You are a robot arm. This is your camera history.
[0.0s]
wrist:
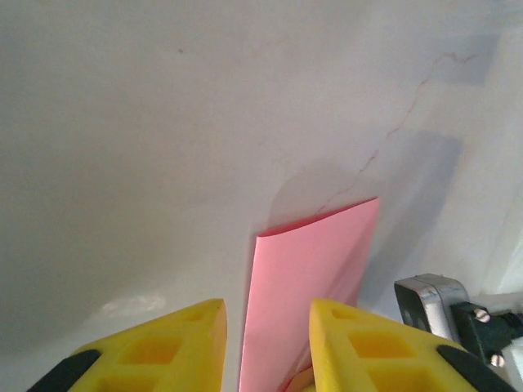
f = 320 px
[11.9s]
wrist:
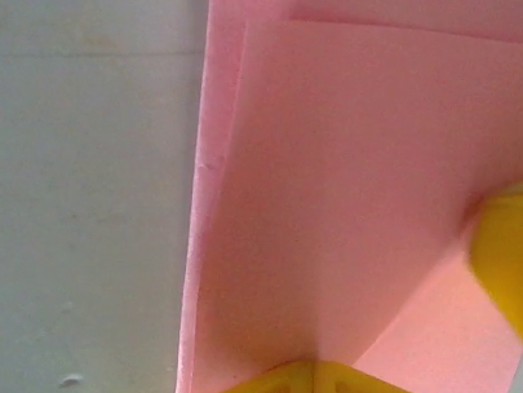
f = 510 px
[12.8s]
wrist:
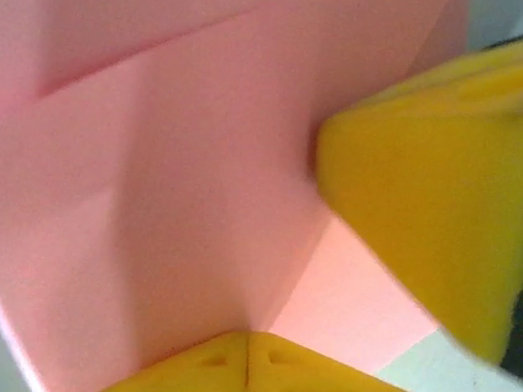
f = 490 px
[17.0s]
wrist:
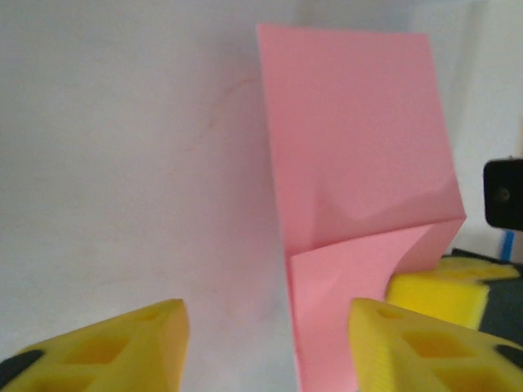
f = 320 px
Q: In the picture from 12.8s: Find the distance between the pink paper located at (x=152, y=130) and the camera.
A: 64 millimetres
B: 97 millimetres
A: A
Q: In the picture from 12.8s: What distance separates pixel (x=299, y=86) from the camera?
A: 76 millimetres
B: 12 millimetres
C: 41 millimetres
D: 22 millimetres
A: A
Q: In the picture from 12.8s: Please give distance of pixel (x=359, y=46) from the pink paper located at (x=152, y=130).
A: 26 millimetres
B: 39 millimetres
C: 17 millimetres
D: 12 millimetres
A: B
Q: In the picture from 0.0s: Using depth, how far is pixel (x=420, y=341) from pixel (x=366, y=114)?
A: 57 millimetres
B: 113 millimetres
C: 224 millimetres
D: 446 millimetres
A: B
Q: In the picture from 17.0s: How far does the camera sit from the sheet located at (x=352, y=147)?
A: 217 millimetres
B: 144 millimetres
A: B
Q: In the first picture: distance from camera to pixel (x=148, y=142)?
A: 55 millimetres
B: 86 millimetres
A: B
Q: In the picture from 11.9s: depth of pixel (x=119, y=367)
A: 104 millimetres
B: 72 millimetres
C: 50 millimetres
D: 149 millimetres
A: B
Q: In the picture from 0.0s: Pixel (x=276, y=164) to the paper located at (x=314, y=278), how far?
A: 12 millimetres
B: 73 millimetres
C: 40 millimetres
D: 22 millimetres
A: B
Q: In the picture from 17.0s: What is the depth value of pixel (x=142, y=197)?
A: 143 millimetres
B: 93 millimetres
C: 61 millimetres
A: A
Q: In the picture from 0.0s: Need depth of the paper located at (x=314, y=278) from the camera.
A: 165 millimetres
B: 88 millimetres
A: A
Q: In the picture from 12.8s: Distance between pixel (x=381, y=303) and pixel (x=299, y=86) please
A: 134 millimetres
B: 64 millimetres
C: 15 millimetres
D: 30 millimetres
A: B
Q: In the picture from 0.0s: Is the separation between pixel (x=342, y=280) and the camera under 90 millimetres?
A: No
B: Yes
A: A
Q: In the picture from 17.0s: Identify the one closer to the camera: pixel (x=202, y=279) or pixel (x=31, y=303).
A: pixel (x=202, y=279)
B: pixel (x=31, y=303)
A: B
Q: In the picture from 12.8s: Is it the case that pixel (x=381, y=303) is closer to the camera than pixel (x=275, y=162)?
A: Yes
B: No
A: B
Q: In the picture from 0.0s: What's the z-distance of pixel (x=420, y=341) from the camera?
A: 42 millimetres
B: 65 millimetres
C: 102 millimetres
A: B
